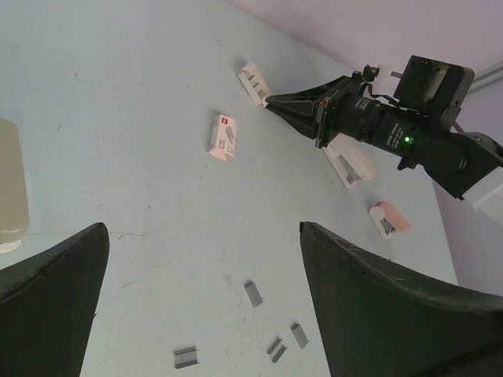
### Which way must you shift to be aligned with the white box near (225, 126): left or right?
right

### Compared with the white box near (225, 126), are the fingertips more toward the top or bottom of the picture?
bottom

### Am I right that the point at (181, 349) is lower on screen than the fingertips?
yes

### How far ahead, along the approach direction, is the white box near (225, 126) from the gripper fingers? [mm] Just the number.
263

